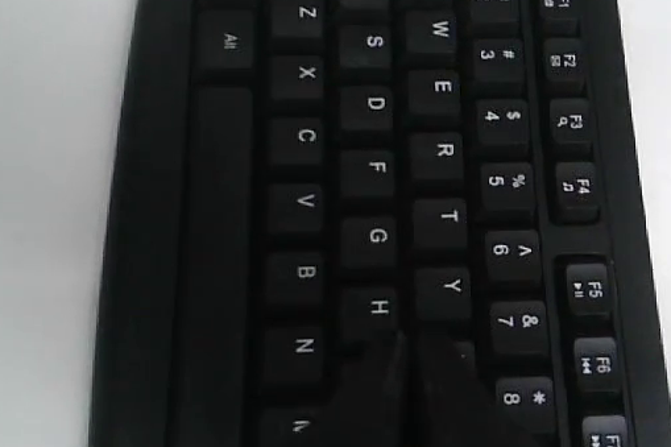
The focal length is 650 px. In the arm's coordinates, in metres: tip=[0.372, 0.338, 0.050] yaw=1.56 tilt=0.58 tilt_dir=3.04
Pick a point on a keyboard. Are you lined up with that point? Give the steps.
Keyboard: pixel (375, 129)
Spot straight below the gripper: (394, 401)
Offset right in the picture ≈ -0.007 m
Offset up in the picture ≈ 0.071 m
Picture right, in the arm's axes = (cos(yaw), sin(yaw)) = (cos(1.56), sin(1.56)) = (0.011, 1.000)
Picture up, in the arm's axes = (-sin(yaw), cos(yaw)) = (-1.000, 0.011)
Move = offset right × picture right + offset up × picture up = -0.007 × (0.011, 1.000) + 0.071 × (-1.000, 0.011) = (-0.071, -0.006) m
New position = tip + move = (0.372, 0.338) + (-0.071, -0.006) = (0.301, 0.332) m
Length of the move = √((-0.071)² + (-0.006)²) = 0.071 m
Lined up (within 0.02 m)? 0.071 ≥ 0.02, so no
